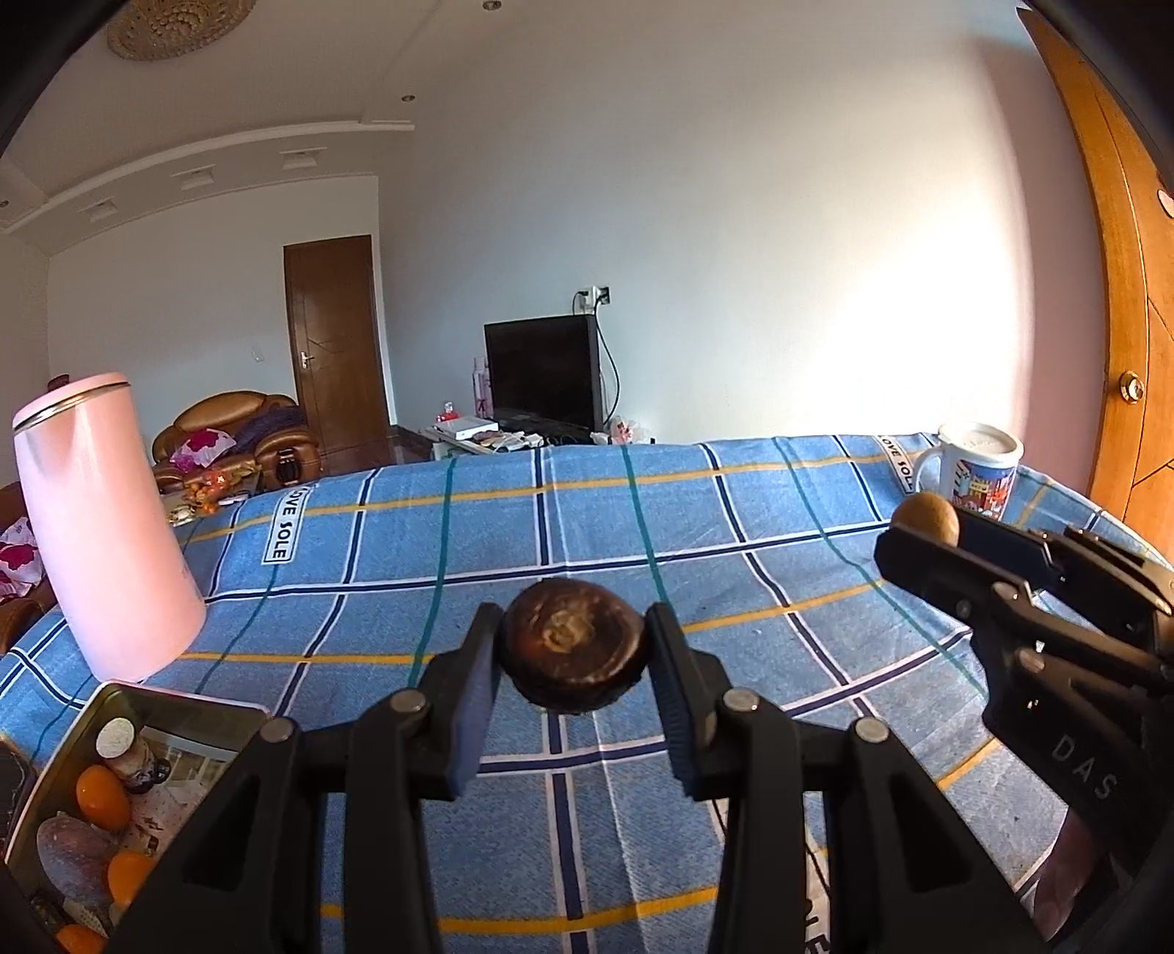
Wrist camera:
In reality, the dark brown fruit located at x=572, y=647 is 3.6cm wide.
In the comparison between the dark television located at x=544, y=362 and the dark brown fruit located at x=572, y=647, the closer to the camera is the dark brown fruit.
